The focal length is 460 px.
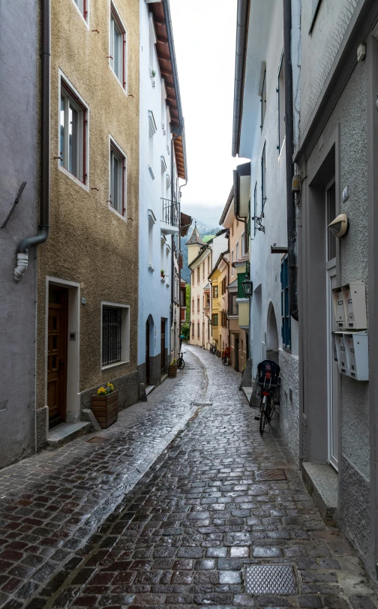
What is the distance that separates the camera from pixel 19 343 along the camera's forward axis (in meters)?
5.76

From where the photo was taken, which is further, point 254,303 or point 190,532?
point 254,303

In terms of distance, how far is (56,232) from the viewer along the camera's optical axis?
22.5ft

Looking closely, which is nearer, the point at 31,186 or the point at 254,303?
the point at 31,186

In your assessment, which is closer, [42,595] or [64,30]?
[42,595]

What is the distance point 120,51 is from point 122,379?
25.7ft

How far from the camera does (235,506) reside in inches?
172

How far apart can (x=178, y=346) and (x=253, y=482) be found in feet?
84.9

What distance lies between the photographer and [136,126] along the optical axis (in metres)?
12.2

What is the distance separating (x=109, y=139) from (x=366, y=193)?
7.77m

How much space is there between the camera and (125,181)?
36.2 feet

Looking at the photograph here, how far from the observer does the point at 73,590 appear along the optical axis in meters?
3.02

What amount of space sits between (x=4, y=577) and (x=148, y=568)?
98 cm

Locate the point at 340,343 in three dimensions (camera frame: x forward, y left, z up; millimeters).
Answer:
(3389, -1127, -292)

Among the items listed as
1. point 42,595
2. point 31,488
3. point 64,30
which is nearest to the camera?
point 42,595

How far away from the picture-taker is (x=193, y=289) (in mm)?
56719

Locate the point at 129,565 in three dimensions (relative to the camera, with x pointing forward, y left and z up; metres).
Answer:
(3.30, 0.43, -1.89)

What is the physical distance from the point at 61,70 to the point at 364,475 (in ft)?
23.0

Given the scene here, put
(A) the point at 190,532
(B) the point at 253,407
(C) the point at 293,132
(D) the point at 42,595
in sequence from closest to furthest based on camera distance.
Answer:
(D) the point at 42,595, (A) the point at 190,532, (C) the point at 293,132, (B) the point at 253,407

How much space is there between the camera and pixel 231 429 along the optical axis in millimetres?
8133

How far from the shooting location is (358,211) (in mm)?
3201

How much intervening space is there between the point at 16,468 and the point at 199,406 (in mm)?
6495

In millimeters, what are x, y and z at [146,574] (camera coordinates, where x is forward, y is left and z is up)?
(3166, 294, -1875)
